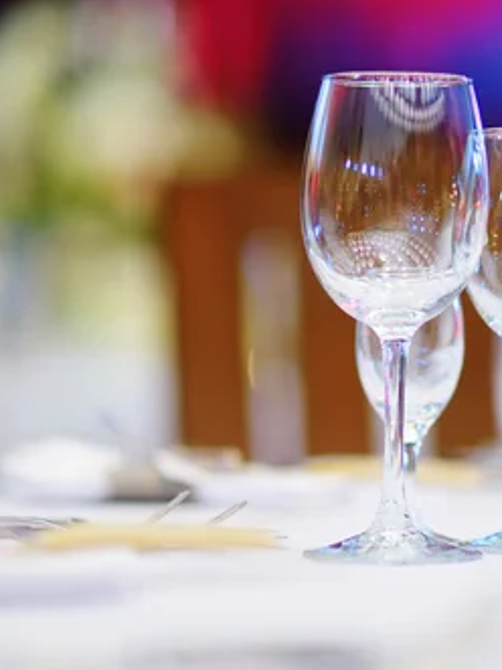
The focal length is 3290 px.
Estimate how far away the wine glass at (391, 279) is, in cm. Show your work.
Endpoints: (394, 72), (394, 564)
Actual size ≈ 20.6 cm
Apparent size = 564 - 72 = 492 px
Depth = focal length × actual size / apparent size = 3290 × 20.6 / 492 = 137.8 cm
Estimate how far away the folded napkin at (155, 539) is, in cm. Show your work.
Endpoints: (32, 537), (280, 537)
Actual size ≈ 10.3 cm
Apparent size = 280 - 32 = 248 px
Depth = focal length × actual size / apparent size = 3290 × 10.3 / 248 = 136.6 cm
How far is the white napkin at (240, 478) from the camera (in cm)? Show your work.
Endpoints: (155, 466), (348, 493)
Actual size ≈ 9.5 cm
Apparent size = √((348 - 155)² + (493 - 466)²) = 195 px
Depth = focal length × actual size / apparent size = 3290 × 9.5 / 195 = 160.3 cm
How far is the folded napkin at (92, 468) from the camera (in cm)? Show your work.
Endpoints: (2, 484), (184, 486)
Actual size ≈ 9.0 cm
Apparent size = √((184 - 2)² + (486 - 484)²) = 182 px
Depth = focal length × actual size / apparent size = 3290 × 9.0 / 182 = 162.7 cm
